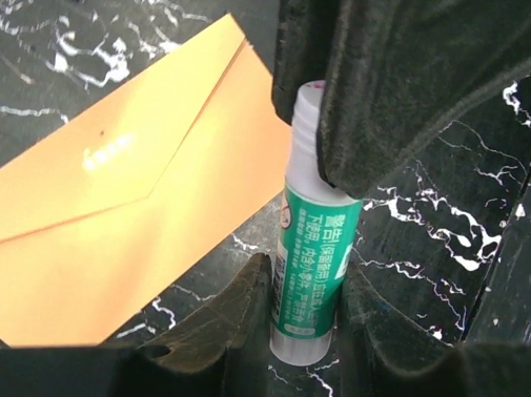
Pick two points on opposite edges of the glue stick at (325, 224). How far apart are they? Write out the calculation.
True size ≈ 1.9 cm
Edges: (281, 219), (356, 229)
Size in the image = √((356 - 281)² + (229 - 219)²) = 76 px
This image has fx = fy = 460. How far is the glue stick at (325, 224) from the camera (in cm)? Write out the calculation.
Depth = focal length × true size / size in the image = 460 × 1.9 / 76 = 11.5 cm
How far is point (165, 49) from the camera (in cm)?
27.6
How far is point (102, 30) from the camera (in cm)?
26.3
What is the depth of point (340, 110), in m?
0.079
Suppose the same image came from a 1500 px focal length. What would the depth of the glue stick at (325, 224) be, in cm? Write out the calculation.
Depth = focal length × true size / size in the image = 1500 × 1.9 / 76 = 37.5 cm
